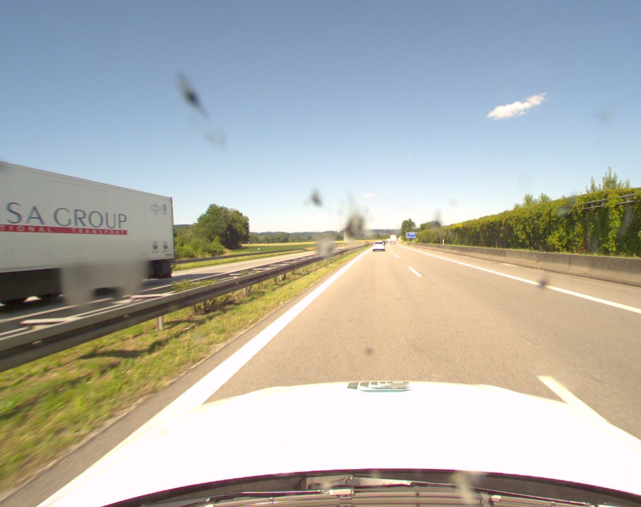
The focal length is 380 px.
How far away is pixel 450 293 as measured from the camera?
35.2 feet

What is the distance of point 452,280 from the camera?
14.0 m

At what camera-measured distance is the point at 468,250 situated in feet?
109

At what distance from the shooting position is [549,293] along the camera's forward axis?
32.6ft

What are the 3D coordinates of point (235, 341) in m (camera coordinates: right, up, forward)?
(-1.30, -1.40, 6.50)

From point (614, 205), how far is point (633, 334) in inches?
476

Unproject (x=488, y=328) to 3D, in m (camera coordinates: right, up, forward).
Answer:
(2.94, -1.29, 6.29)

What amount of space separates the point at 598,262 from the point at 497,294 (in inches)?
246

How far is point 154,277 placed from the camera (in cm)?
1798

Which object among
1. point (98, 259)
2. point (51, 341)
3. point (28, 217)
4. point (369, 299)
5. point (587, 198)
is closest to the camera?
point (51, 341)

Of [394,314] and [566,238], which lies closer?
[394,314]

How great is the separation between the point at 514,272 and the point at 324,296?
392 inches

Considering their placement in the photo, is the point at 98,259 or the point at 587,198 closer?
the point at 98,259

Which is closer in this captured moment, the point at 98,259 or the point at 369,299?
the point at 369,299

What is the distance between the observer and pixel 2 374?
3903 millimetres

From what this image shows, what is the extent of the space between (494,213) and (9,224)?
30.7m

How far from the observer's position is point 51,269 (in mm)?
12526

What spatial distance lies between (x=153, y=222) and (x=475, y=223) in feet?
97.2

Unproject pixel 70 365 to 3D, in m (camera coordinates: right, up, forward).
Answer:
(-3.19, -1.44, 5.58)

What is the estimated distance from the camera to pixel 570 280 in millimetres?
12630

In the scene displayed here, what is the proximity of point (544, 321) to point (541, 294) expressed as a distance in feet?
11.7

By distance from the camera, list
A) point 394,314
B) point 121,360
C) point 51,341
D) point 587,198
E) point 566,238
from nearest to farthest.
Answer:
point 51,341 → point 121,360 → point 394,314 → point 587,198 → point 566,238

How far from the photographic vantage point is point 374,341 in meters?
5.95
